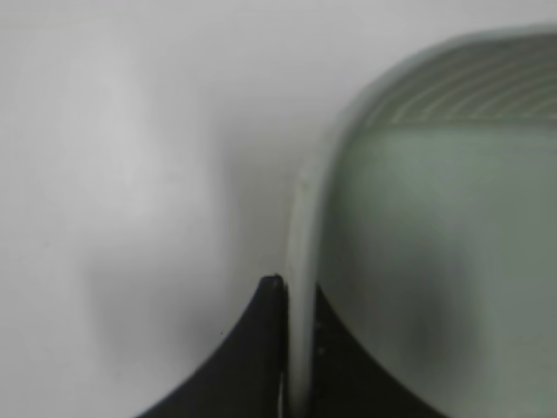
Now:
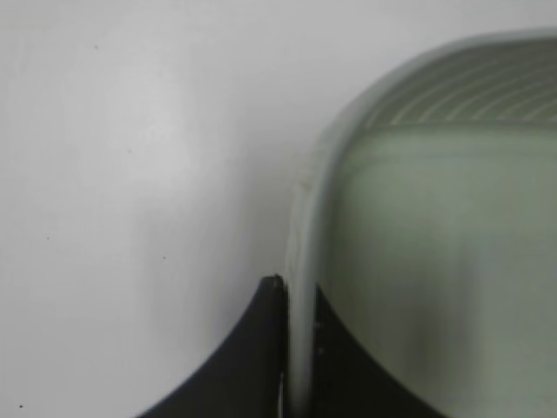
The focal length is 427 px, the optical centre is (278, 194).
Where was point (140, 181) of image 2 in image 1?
[87, 278]
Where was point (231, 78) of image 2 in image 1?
[204, 126]
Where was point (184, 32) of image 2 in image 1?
[132, 68]
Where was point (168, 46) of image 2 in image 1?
[110, 90]
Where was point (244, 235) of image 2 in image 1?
hidden
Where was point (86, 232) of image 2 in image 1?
[18, 355]
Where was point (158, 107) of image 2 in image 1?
[104, 175]
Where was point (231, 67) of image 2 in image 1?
[203, 111]
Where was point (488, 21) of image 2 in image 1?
[552, 18]
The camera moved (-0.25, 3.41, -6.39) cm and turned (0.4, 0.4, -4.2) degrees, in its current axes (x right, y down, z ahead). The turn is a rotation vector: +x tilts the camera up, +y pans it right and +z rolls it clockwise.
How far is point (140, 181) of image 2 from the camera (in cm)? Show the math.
In image 1: (87, 278)
Lens distortion: small
Corrected for the turn = (87, 278) rotated by (-0.4, -0.4, 4.2) degrees = (77, 267)
Parallax in y = 267 - 181 = 86 px
Pixels from centre = 267 - 194 = 73 px
Depth = (focal length * move down - pixels from centre * move ahead) / parallax = (427 * 3.41 - 73 * (-6.39)) / 86 = (1456.07 - (-466.47)) / 86 = 1922.54 / 86 = 22.4 cm
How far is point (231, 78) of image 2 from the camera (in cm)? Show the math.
In image 1: (204, 126)
Lens distortion: small
Corrected for the turn = (204, 126) rotated by (-0.4, -0.4, 4.2) degrees = (206, 124)
Parallax in y = 124 - 78 = 46 px
Pixels from centre = 124 - 194 = -70 px
Depth = (focal length * move down - pixels from centre * move ahead) / parallax = (427 * 3.41 - (-70) * (-6.39)) / 46 = (1456.07 - 447.3) / 46 = 1008.77 / 46 = 21.9 cm
